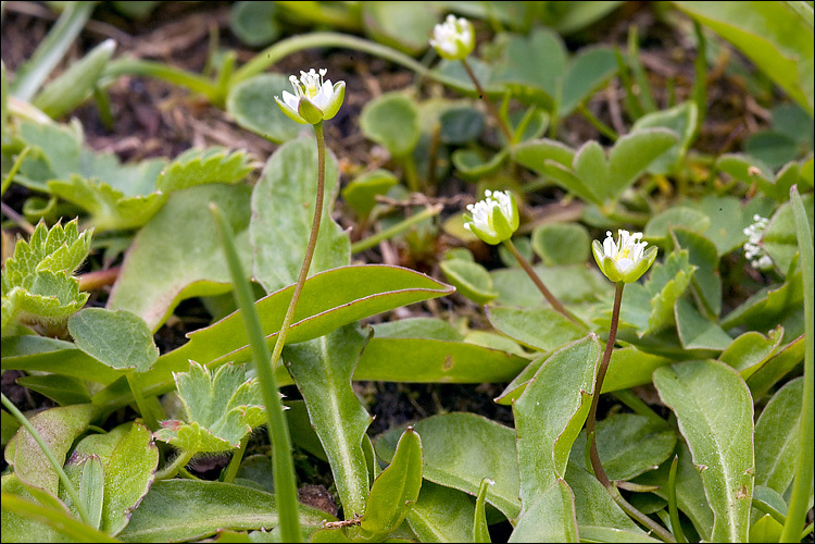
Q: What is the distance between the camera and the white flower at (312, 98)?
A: 0.097 meters
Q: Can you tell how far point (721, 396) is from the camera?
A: 0.104 meters
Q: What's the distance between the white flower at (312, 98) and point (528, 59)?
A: 0.059 meters
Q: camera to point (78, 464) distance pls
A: 0.099 meters
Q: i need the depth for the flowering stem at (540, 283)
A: 0.113 meters
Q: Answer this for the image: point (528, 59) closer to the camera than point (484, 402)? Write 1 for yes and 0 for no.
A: 0
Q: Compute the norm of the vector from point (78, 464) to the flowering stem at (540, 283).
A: 0.047 meters
